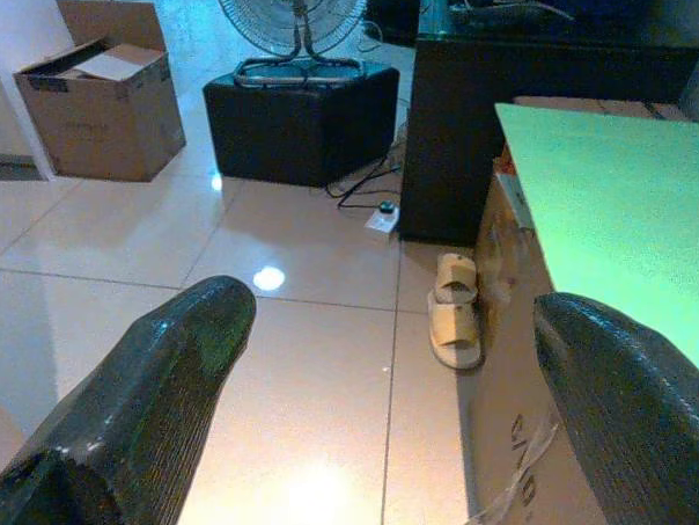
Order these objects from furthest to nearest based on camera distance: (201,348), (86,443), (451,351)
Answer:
1. (451,351)
2. (201,348)
3. (86,443)

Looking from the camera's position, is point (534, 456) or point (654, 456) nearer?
point (654, 456)

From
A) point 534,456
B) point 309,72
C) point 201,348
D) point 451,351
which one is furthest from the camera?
point 309,72

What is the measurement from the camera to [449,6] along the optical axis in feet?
3.572

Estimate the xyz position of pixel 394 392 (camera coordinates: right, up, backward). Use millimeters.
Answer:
(90, -265, -961)

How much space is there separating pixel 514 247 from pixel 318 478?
53.4cm

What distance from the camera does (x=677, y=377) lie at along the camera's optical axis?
6.8cm

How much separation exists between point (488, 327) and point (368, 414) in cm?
29.5

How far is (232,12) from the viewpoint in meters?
1.275

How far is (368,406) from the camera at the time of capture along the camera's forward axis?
0.941 m

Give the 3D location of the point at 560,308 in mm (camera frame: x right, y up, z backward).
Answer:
(43, -9, -95)

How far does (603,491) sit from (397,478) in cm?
84.7

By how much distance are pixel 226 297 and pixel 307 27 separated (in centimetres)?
140.1

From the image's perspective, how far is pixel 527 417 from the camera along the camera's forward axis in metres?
0.572

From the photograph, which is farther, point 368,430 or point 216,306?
point 368,430

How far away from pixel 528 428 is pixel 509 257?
344 mm

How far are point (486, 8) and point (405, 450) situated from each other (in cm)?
92.2

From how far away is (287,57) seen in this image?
142.1 cm

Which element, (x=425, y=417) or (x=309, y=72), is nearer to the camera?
(x=425, y=417)

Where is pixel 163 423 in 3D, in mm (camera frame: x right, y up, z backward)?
(-27, -23, -67)

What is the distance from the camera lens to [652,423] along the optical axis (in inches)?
2.59

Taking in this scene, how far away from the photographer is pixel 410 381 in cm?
97.7

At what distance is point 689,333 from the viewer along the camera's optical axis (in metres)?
0.357
